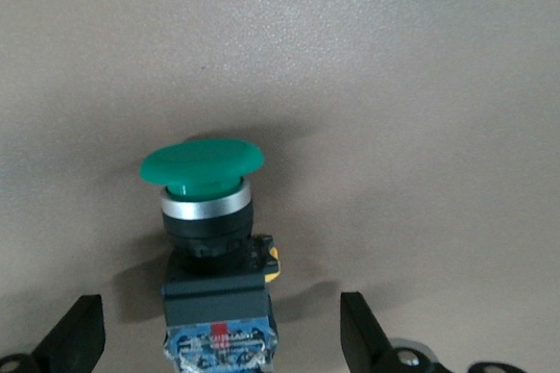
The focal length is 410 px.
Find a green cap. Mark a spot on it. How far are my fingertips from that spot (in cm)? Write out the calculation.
Where the fingertips would meet: at (221, 300), depth ≈ 16.4 cm
Green cap: at (198, 170), depth ≈ 13.2 cm
Forward = object depth − fingertip depth = 13.2 − 16.4 = -3.2 cm
Right of the fingertips ≈ -0.5 cm
Down from the fingertips ≈ -5.4 cm
Distance = √(forward² + right² + down²) = √((-3.2)² + (-0.5)² + (-5.4)²) = 6.3 cm
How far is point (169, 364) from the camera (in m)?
0.17
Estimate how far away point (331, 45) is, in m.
0.15
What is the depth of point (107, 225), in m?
0.16
